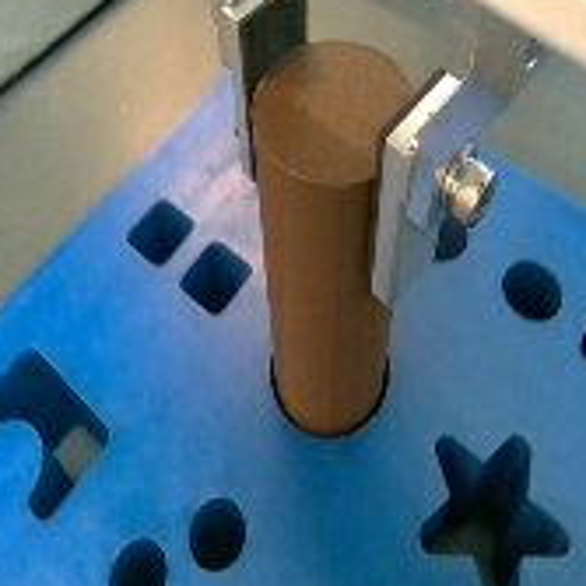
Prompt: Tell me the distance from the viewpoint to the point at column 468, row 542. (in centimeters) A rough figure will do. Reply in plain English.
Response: The distance from the camera to the point at column 468, row 542 is 21 centimeters.

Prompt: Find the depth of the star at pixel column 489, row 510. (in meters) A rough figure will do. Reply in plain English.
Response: The estimated depth of the star at pixel column 489, row 510 from the camera is 0.21 meters.

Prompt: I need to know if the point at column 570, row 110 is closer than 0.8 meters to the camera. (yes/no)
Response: yes

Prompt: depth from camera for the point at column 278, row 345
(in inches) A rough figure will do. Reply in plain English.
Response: The depth of the point at column 278, row 345 is 7 inches.

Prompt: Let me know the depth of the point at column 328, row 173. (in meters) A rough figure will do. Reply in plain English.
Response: The point at column 328, row 173 appears at a camera distance of 0.12 meters.

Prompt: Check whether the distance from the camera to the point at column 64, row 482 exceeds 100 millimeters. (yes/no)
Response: yes

